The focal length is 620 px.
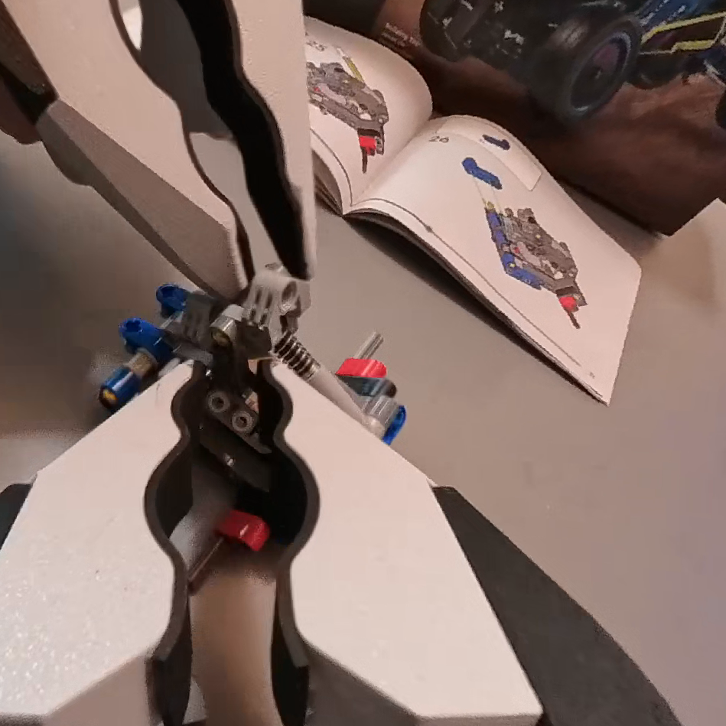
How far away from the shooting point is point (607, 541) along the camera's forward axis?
235 millimetres

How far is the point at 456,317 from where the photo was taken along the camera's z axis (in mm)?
266

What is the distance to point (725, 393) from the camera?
32.3 cm

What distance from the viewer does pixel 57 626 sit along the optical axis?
0.06 metres

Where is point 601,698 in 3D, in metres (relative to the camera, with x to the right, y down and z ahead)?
(0.024, 0.036, 0.069)

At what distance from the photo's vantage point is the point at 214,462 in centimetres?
17.5

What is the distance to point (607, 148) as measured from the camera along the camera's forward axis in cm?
34.8

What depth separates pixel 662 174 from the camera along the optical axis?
352 mm

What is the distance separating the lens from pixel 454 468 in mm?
220

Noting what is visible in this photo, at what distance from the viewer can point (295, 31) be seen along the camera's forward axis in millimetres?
146
